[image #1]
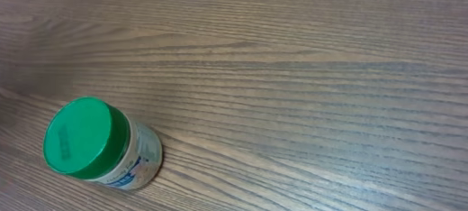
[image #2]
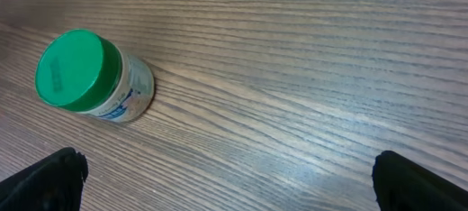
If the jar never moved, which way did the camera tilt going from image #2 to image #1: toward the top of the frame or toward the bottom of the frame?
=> toward the top of the frame
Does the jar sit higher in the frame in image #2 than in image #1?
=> yes
